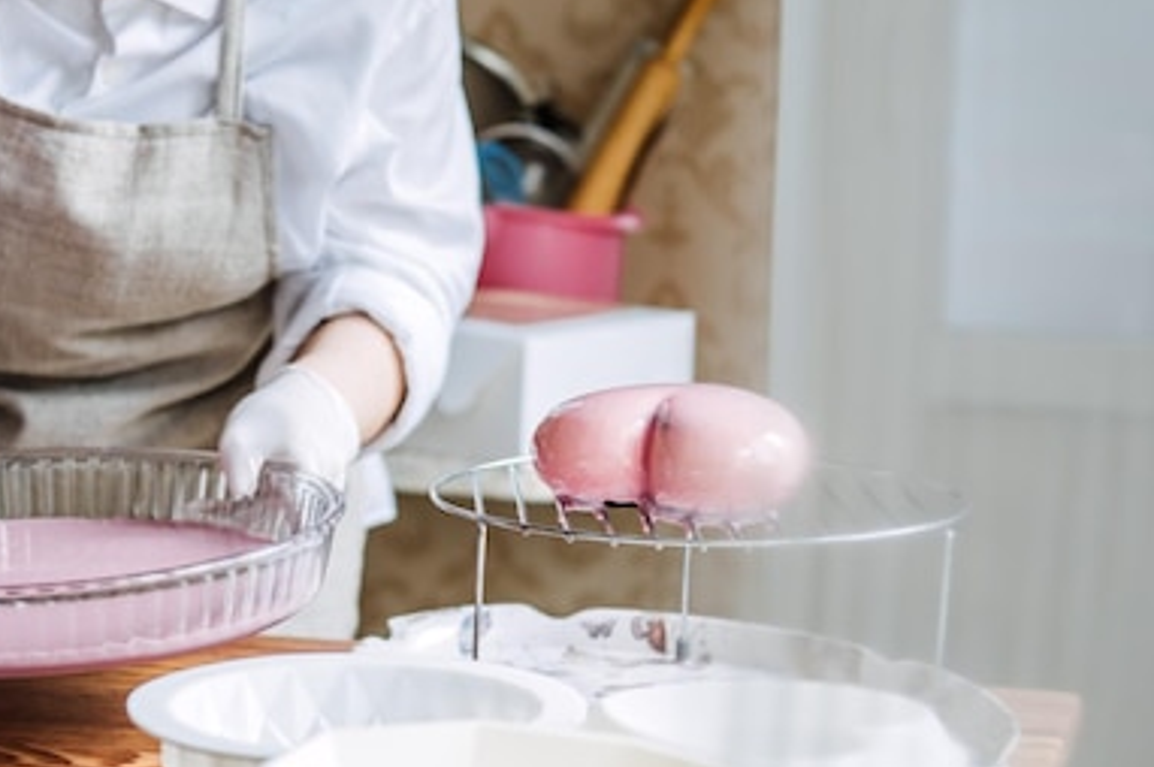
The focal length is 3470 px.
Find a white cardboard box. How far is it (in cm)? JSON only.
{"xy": [536, 381], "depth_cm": 234.7}
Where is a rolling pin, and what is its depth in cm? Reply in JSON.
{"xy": [644, 104], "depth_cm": 252.3}
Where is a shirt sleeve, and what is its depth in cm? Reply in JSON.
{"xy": [397, 185], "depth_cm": 191.4}
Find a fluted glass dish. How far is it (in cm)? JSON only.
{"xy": [34, 560], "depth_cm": 159.4}
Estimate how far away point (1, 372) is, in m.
1.918
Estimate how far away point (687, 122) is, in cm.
260.3
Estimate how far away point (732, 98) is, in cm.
258.1
